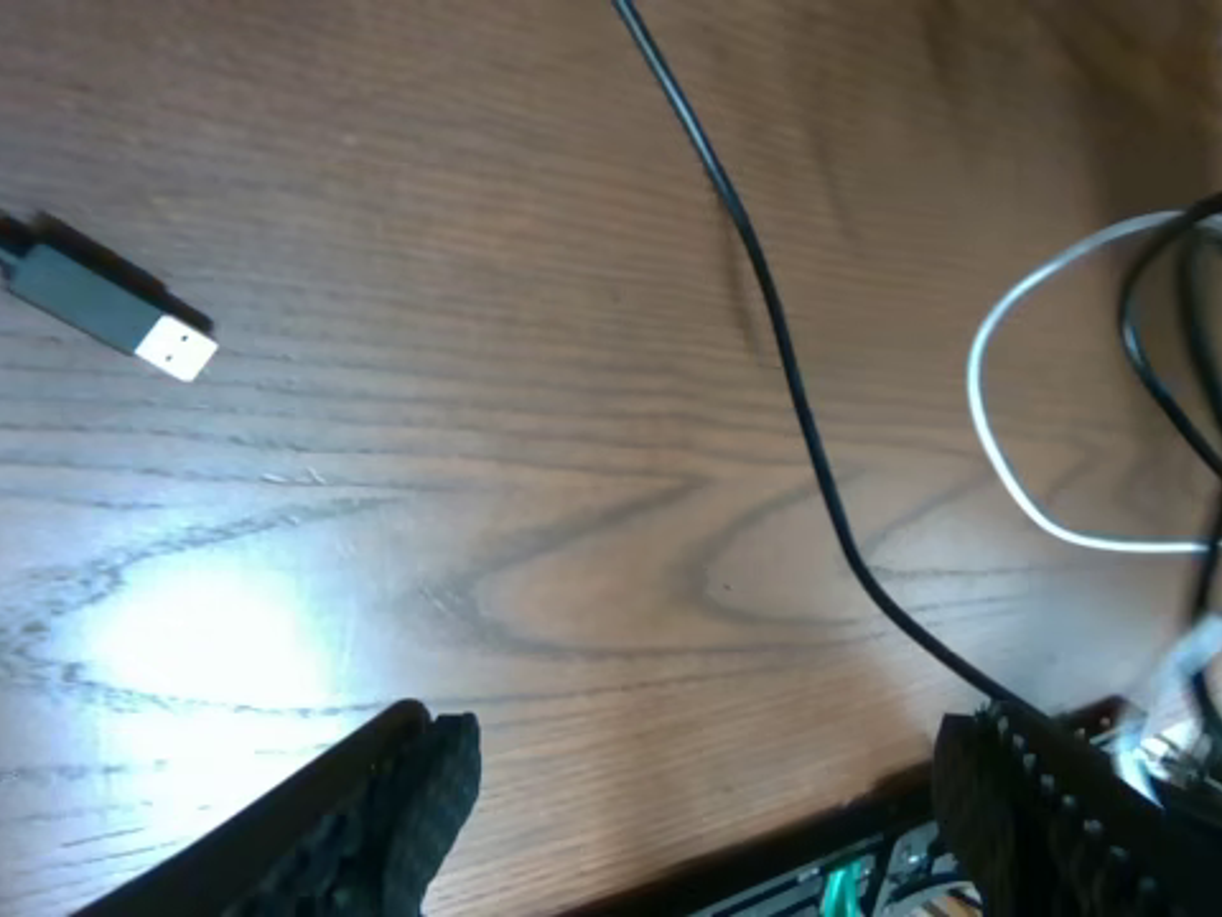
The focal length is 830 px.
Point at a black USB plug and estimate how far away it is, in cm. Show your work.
Pixel: (120, 304)
Edge pixels: (24, 302), (68, 227)
Size in pixels = √((68 - 24)² + (302 - 227)²) = 87 px
Real size ≈ 1.9 cm
Distance = focal length · real size / size in pixels = 830 · 1.9 / 87 = 18.1 cm
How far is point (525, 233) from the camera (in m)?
0.241
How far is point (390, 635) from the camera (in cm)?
26.2
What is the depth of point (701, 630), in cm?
34.3
